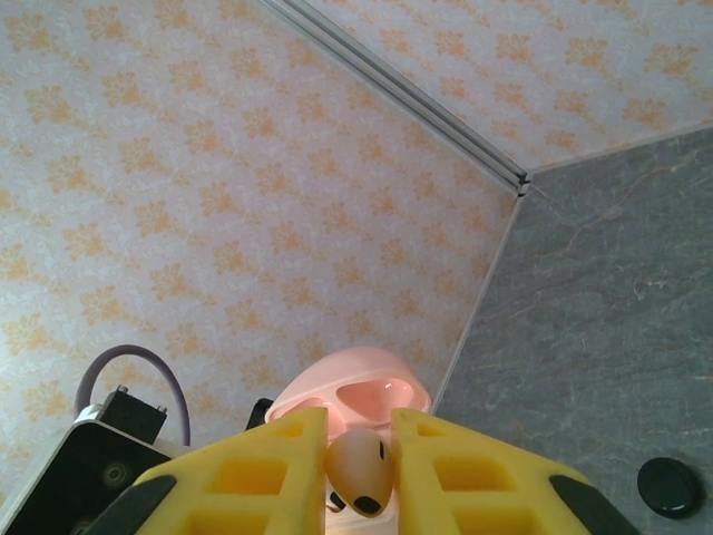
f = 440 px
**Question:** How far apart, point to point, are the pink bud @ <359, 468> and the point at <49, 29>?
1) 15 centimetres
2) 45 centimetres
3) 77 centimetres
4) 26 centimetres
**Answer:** 3) 77 centimetres

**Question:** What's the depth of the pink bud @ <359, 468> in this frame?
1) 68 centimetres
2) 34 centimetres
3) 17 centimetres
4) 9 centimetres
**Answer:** 4) 9 centimetres

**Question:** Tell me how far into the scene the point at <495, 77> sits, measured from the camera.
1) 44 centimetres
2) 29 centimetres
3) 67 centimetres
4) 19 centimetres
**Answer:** 3) 67 centimetres

